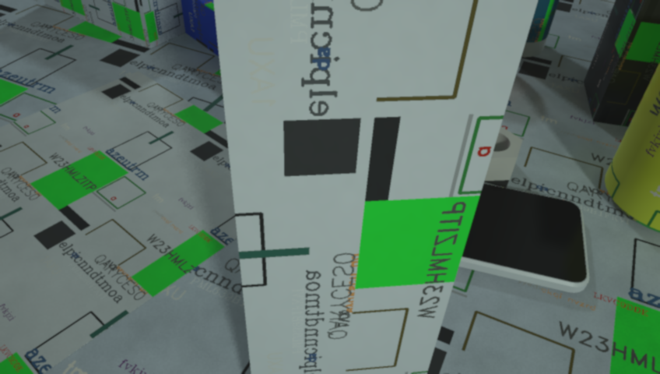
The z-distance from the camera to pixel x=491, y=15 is 123mm.
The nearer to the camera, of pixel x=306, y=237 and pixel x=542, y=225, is pixel x=306, y=237.
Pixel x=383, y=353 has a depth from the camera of 210mm.
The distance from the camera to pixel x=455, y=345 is 279mm.
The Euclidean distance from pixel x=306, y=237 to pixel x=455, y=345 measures 152mm.
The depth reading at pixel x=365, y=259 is 173mm.
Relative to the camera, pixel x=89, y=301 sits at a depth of 290mm.
